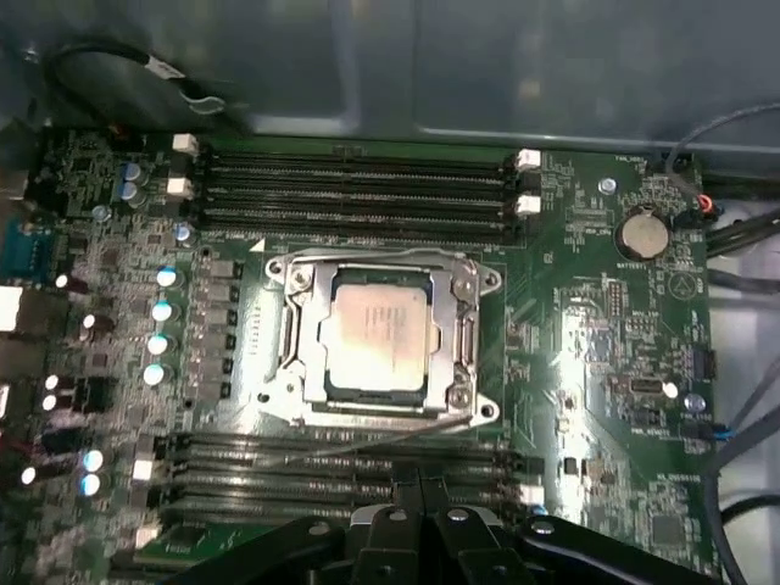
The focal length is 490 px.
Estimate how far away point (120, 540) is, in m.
0.194
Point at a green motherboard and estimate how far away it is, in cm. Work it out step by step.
Position in the image: (586, 399)
Edge pixels: (45, 357), (708, 346)
Span in pixels = √((708 - 45)² + (357 - 346)²) = 663 px
Real span ≈ 28.6 cm
Distance from the camera = focal length · real span / span in pixels = 490 · 28.6 / 663 = 21.1 cm
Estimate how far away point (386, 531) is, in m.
0.103
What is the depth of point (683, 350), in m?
0.206
